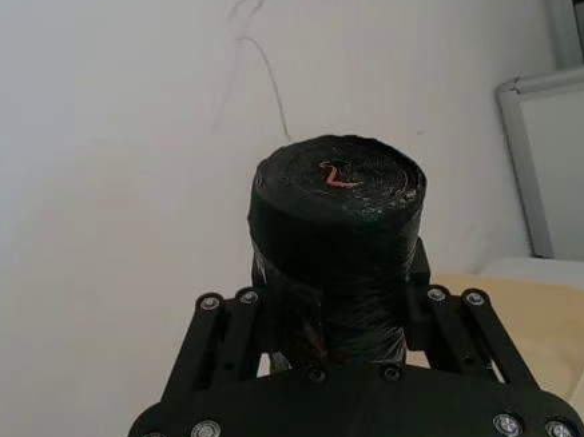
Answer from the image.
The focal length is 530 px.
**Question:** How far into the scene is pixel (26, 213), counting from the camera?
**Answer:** I'd estimate 383 millimetres.

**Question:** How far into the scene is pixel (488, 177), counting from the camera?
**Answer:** I'd estimate 1020 millimetres.

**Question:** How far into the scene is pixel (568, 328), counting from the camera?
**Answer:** I'd estimate 625 millimetres.

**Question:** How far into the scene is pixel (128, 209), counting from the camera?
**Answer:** I'd estimate 438 millimetres.

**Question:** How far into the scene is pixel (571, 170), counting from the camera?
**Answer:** I'd estimate 1048 millimetres.

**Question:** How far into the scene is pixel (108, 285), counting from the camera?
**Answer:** I'd estimate 425 millimetres.

